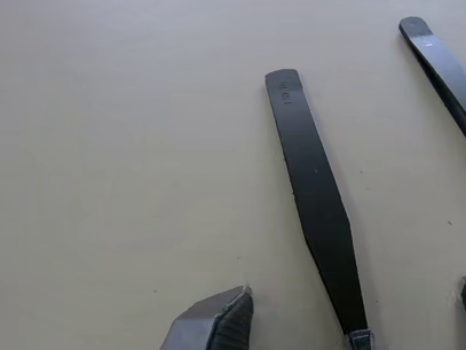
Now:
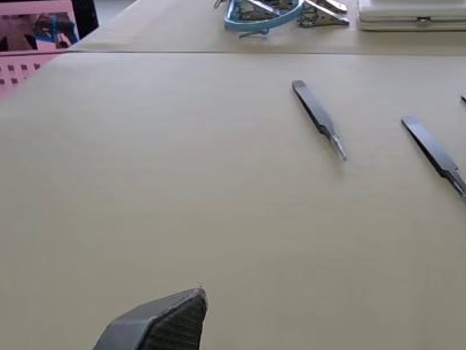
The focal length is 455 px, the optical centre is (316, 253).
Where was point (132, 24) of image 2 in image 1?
out of view
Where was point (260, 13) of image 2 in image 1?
out of view
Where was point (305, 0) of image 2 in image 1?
out of view
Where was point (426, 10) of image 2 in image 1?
out of view
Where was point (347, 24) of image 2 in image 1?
out of view
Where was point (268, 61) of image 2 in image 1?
out of view
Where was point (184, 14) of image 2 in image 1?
out of view
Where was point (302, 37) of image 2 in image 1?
out of view
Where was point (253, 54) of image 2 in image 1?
out of view
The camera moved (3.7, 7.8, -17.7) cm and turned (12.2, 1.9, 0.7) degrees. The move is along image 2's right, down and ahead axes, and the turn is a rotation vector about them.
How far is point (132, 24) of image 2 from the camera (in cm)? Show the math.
In image 1: out of view, so can't triangulate
Depth by eye ~ 51.0 cm
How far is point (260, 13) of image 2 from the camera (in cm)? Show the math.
In image 1: out of view, so can't triangulate
Depth by eye ~ 45.7 cm
